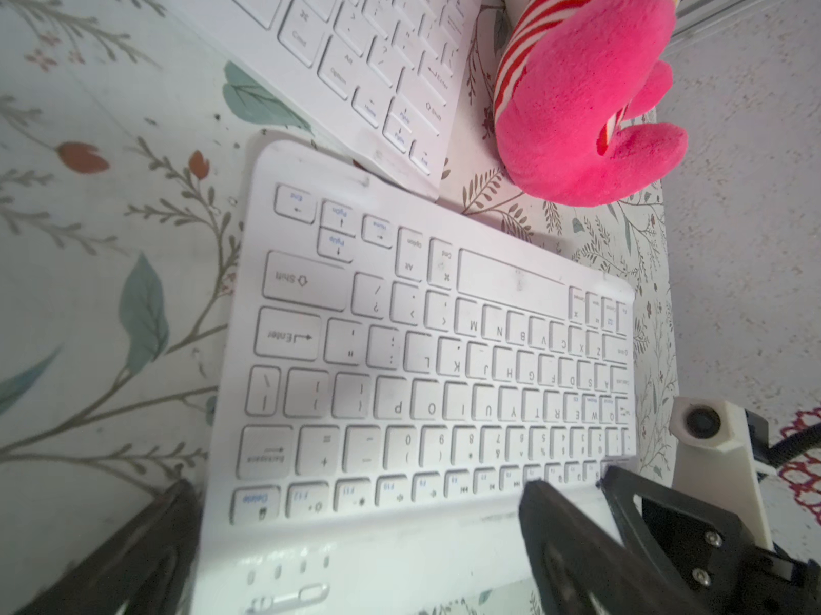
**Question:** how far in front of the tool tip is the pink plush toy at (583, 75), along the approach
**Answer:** 10.3 centimetres.

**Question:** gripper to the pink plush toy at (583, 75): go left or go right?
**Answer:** Right.

